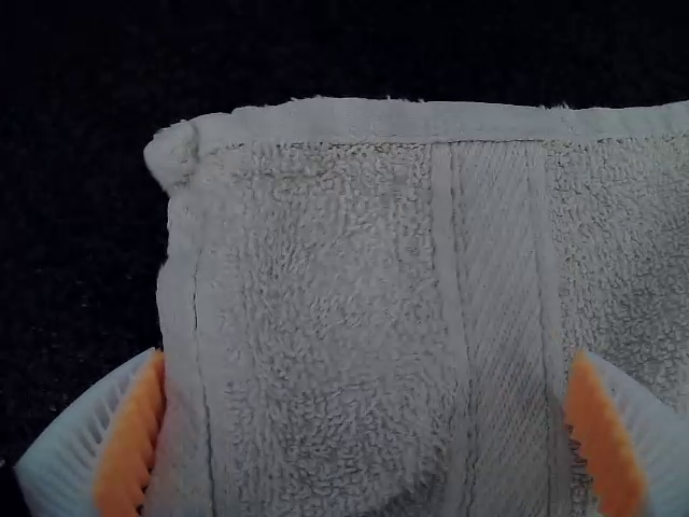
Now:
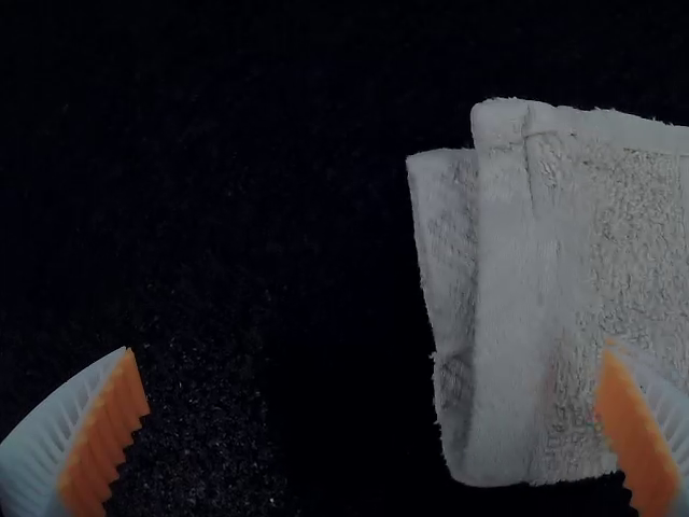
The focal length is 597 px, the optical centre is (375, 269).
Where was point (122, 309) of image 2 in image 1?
out of view
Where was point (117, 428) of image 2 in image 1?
on the gripper
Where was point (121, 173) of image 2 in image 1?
out of view
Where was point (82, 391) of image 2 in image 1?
on the gripper
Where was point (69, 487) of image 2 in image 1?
on the gripper
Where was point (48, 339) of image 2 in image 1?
out of view
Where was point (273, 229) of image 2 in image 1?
out of view
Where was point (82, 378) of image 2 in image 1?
on the gripper
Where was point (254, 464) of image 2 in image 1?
out of view
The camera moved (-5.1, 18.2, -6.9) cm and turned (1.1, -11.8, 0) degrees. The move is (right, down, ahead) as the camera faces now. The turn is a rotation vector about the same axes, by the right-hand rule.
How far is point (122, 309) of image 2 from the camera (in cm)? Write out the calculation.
In image 1: out of view, so can't triangulate
Depth ≈ 16.9 cm
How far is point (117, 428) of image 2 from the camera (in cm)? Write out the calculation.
In image 1: it moves with the camera, so can't triangulate
Depth ≈ 9.7 cm
